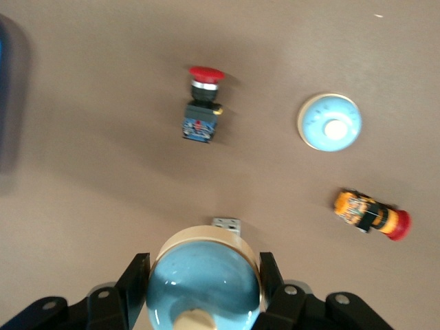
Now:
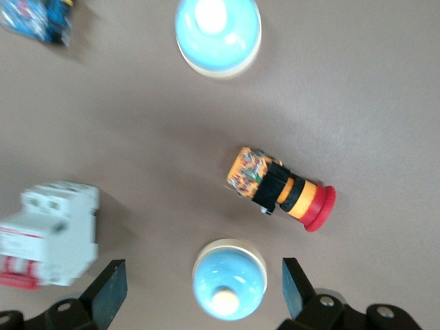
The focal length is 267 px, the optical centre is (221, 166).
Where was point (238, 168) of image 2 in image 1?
[346, 208]
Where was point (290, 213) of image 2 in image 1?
[380, 230]
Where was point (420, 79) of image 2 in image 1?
out of view
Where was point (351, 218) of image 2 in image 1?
[417, 225]
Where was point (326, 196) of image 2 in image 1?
[405, 219]
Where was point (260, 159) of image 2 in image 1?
[361, 202]
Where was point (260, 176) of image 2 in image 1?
[362, 212]
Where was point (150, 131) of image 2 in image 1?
[277, 183]
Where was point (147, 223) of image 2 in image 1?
[275, 238]
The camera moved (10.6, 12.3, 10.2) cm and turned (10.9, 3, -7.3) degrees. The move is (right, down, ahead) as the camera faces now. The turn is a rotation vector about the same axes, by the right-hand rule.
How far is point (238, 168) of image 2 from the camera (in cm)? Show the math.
Match in image 1: (346, 208)
Lens distortion: small
Corrected for the turn = (346, 208) rotated by (-10.9, -3, 7.3) degrees = (326, 276)
Disparity in y = 276 − 168 = 108 px
Pixels from centre = 276 − 166 = 110 px
Depth = (focal length × move down − pixels from centre × move ahead) / disparity = (267 × 12.3 − 110 × 10.2) / 108 = (3284.1 − 1122) / 108 = 2162.1 / 108 = 20.0 cm
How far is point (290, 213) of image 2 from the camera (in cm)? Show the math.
Match in image 1: (380, 230)
Lens distortion: small
Corrected for the turn = (380, 230) rotated by (-10.9, -3, 7.3) degrees = (359, 304)
Disparity in y = 304 − 213 = 91 px
Pixels from centre = 304 − 166 = 138 px
Depth = (focal length × move down − pixels from centre × move ahead) / disparity = (267 × 12.3 − 138 × 10.2) / 91 = (3284.1 − 1407.6) / 91 = 1876.5 / 91 = 20.6 cm
